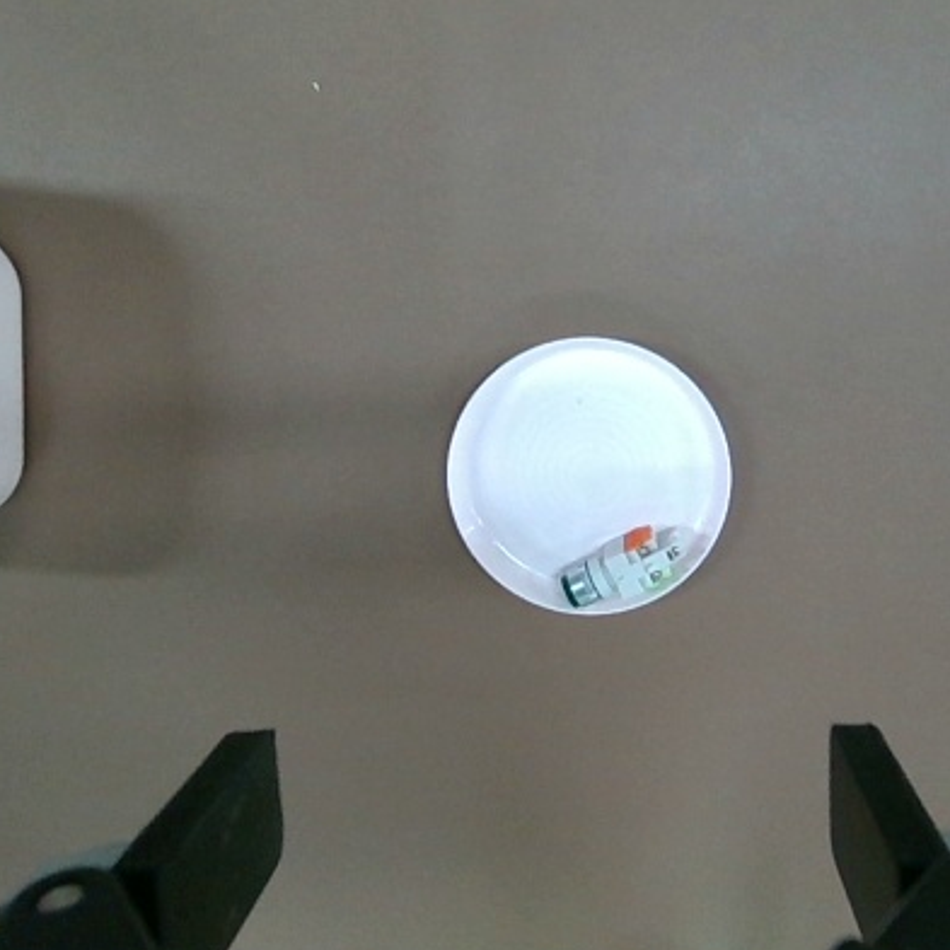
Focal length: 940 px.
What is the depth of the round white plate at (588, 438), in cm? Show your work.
Actual span ≈ 18.5 cm
Opposite edges: (448, 477), (731, 477)
Apparent span = 731 − 448 = 283 px
Distance = focal length × actual span / apparent span = 940 × 18.5 / 283 = 61.4 cm
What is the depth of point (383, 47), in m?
0.587
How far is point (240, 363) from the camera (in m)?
0.621
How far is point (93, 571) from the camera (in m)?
0.646
